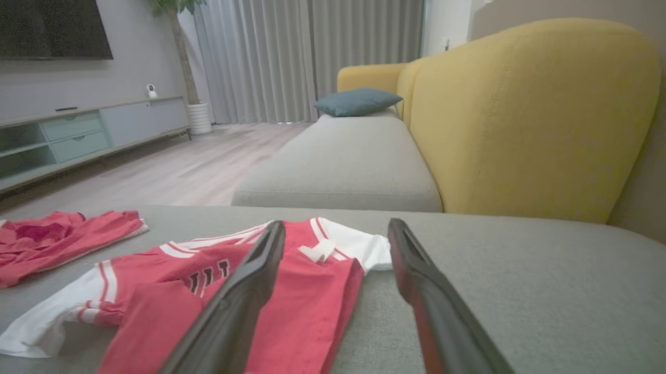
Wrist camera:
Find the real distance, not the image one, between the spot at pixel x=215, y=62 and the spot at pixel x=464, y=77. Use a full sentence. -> Measured in 3D, the distance from the spot at pixel x=215, y=62 to the spot at pixel x=464, y=77 is 4.064 m.
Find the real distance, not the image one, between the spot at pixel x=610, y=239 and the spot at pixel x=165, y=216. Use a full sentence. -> Measured in 3D, the distance from the spot at pixel x=610, y=239 to the spot at pixel x=165, y=216 is 0.737 m.
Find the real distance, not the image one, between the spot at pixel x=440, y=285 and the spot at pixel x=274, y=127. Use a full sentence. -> Measured in 3D, the distance from the spot at pixel x=440, y=285 to the spot at pixel x=274, y=127 is 3.748 m.
